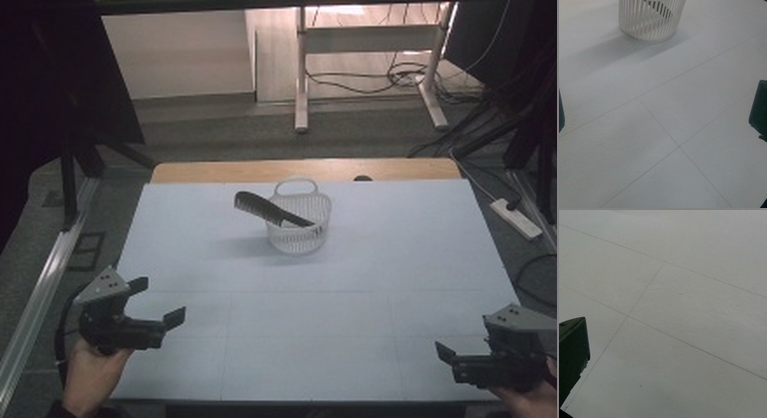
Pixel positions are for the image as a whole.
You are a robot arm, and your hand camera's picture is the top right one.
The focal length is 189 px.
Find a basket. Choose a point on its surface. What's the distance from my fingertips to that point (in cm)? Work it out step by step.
Where the fingertips would meet: pixel (653, 95), depth ≈ 10.8 cm
Basket: pixel (652, 21), depth ≈ 31.8 cm
Forward = object depth - fingertip depth = 31.8 - 10.8 = 21.0 cm
Right of the fingertips ≈ 0.8 cm
Down from the fingertips ≈ -13.6 cm
Total distance = sqrt(forward^2 + right^2 + down^2) = sqrt(21.0^2 + 0.8^2 + (-13.6)^2) = 25.0 cm
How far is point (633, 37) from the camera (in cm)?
35.9
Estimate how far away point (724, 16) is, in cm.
46.3
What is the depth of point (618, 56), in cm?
32.3
